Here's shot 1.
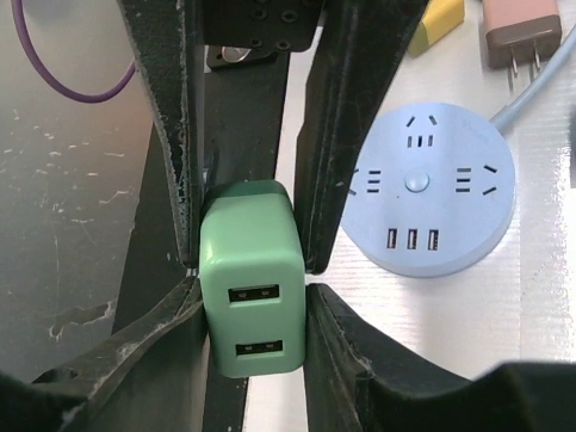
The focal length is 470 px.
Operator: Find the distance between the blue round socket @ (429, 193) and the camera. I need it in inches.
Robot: 11.2
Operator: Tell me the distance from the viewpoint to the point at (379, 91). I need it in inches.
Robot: 4.5
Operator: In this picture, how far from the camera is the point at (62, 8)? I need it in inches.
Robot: 22.3
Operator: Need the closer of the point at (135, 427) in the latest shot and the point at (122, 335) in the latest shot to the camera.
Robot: point at (135, 427) in the latest shot
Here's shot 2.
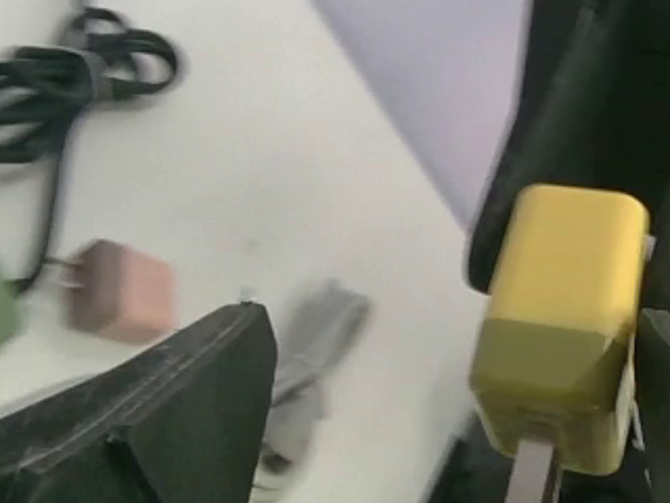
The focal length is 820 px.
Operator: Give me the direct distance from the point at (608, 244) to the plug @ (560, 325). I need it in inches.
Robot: 0.7
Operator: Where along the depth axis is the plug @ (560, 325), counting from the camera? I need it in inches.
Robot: 5.4
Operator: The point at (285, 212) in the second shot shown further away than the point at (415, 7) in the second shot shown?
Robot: no
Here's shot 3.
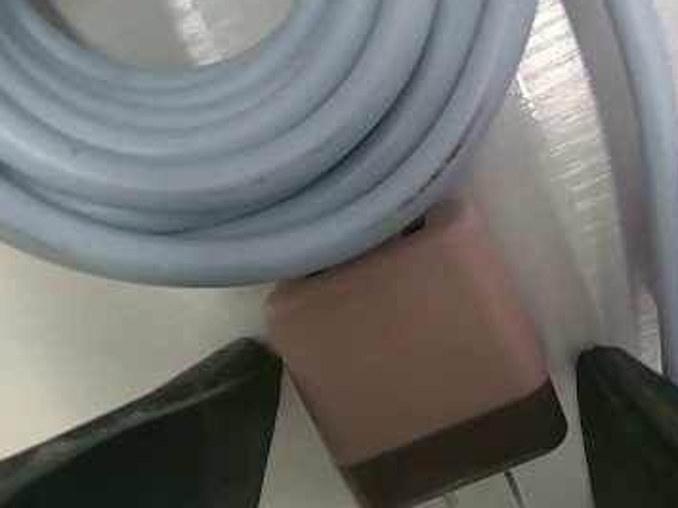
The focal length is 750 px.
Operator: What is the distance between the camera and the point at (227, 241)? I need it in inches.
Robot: 4.0
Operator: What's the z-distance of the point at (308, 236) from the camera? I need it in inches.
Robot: 4.0
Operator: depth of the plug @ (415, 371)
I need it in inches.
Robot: 4.6
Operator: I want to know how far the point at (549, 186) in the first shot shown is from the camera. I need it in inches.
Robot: 11.3
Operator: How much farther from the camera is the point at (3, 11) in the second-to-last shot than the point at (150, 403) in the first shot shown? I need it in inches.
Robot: 15.9
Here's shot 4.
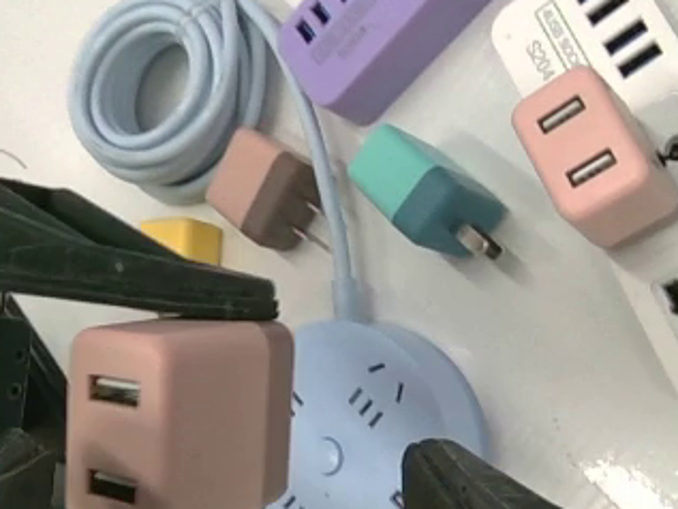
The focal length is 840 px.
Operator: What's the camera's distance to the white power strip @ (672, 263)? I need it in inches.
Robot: 10.3
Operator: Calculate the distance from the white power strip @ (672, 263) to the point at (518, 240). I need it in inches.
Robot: 2.8
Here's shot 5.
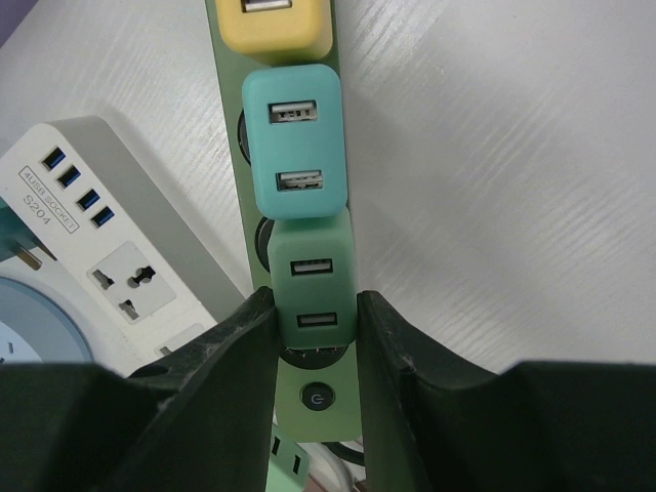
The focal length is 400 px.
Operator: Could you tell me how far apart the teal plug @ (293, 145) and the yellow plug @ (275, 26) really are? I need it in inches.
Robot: 1.1
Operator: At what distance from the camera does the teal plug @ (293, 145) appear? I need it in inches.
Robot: 4.1
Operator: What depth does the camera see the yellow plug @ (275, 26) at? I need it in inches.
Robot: 3.7
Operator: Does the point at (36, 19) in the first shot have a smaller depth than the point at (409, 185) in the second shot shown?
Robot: yes
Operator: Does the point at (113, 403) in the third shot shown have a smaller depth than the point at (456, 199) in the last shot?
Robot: yes
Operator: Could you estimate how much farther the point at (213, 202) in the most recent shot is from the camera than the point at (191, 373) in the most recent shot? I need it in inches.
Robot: 6.5
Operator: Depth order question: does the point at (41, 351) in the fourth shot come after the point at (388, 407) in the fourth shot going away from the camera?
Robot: yes
